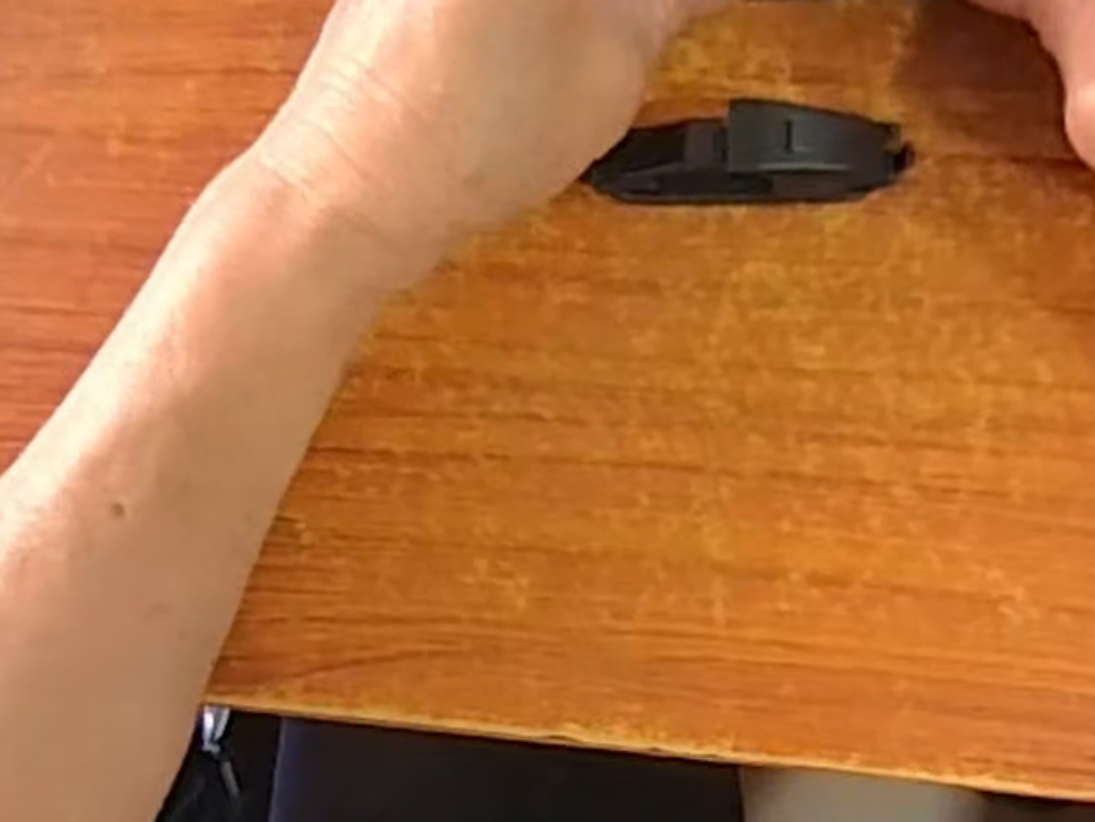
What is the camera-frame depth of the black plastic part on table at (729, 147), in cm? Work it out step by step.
Edge pixels: (596, 161), (911, 161)
Physical size across the view ≈ 7.8 cm
Size in the image = 911 − 596 = 315 px
Focal length ≈ 1340 px
Distance from the camera = focal length × physical size / size in the image = 1340 × 7.8 / 315 = 33.2 cm
